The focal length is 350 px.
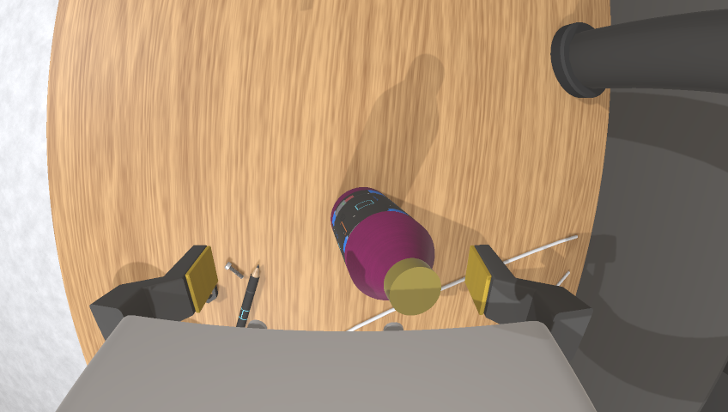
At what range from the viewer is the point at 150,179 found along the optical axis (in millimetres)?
286

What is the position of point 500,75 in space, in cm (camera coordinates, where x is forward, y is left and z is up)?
(32.9, -14.1, 13.4)

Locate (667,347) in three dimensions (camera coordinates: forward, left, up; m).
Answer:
(0.341, -0.427, -0.198)

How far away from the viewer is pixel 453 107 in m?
0.327

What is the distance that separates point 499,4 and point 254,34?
24.7 centimetres

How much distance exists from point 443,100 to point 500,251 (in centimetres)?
17.9

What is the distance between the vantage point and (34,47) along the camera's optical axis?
2.464 feet

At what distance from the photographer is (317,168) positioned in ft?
1.036

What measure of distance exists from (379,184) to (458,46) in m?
0.157

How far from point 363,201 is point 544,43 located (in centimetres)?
27.3

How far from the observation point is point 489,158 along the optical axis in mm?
347

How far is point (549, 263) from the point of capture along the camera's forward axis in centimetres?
39.7

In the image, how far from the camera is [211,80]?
0.279 m

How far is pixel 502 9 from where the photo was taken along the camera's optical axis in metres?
0.313

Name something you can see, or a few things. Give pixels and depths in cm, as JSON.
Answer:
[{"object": "bottle", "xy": [385, 251], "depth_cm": 20.7}, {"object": "pen", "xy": [248, 298], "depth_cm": 32.1}, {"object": "bolt", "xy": [233, 269], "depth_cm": 31.6}]

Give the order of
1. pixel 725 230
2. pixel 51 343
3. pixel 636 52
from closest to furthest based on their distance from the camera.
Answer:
pixel 636 52 < pixel 725 230 < pixel 51 343

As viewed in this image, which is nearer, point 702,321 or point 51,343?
point 702,321

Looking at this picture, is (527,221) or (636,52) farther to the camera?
(527,221)
